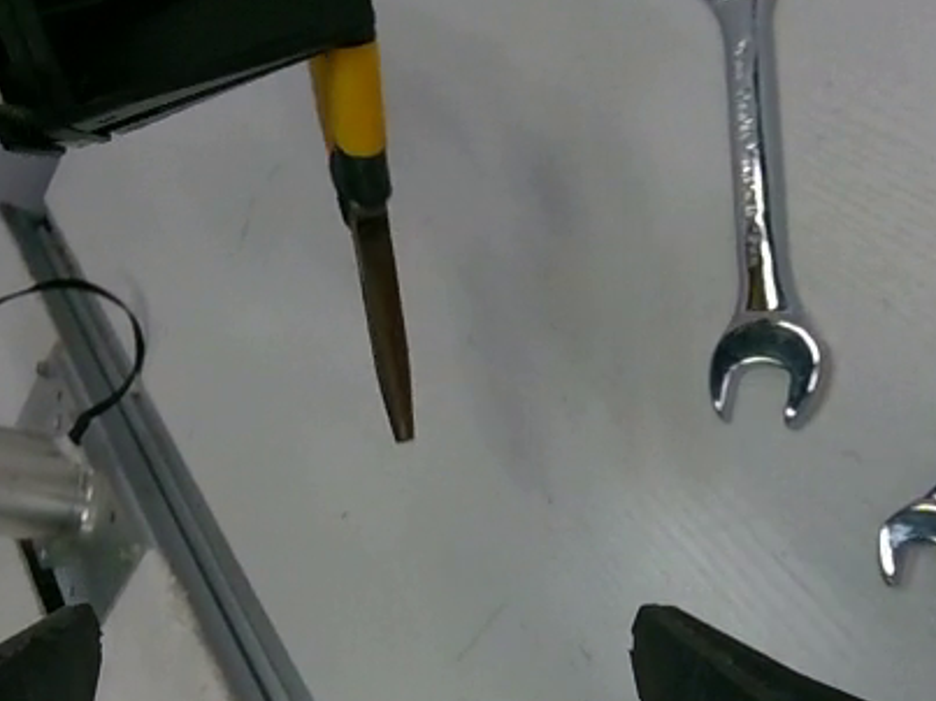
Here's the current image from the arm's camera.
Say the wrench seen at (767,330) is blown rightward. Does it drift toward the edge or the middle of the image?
The edge
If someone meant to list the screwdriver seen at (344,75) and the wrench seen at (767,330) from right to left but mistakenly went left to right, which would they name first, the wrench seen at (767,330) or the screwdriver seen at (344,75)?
The screwdriver
